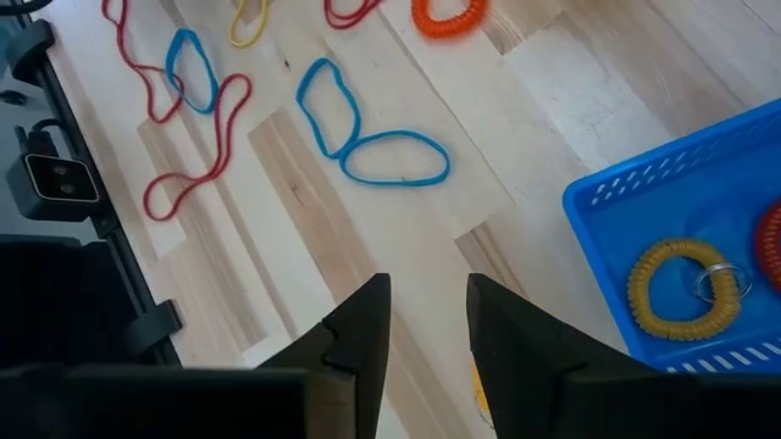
gripper to the blue bin at [696, 189]: go left or go right? Right
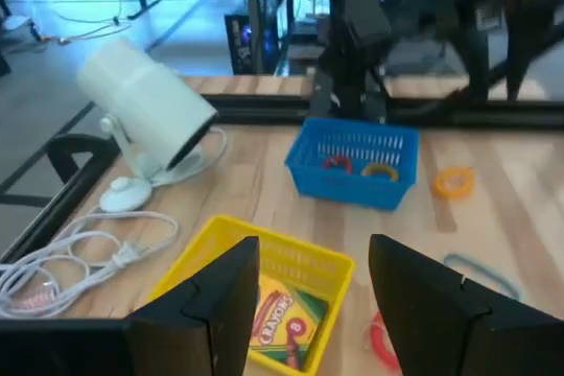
gripper to the blue bin at [367, 141]: go left or go right? Right
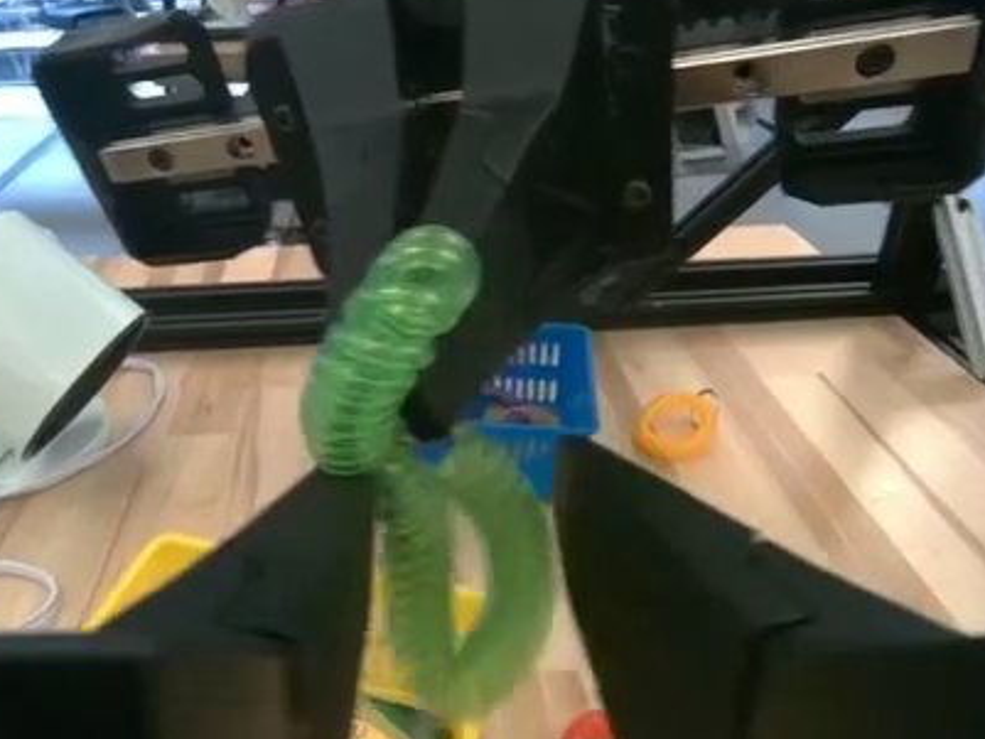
gripper to the blue bin at [546, 376]: go left or go right? Right
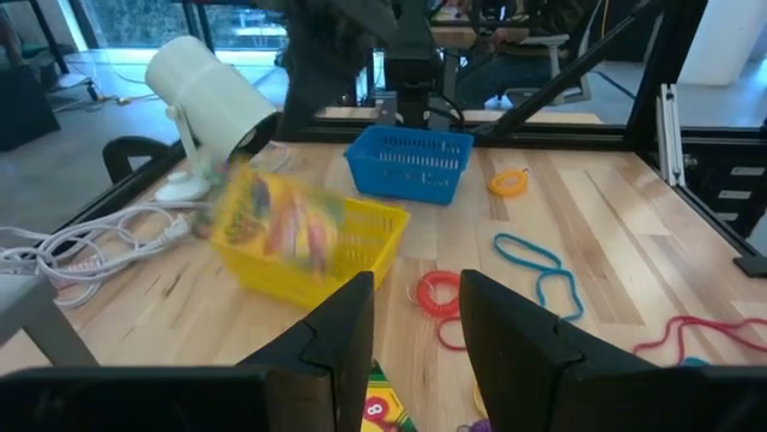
gripper to the yellow bin at [374, 226]: go left or go right? Left
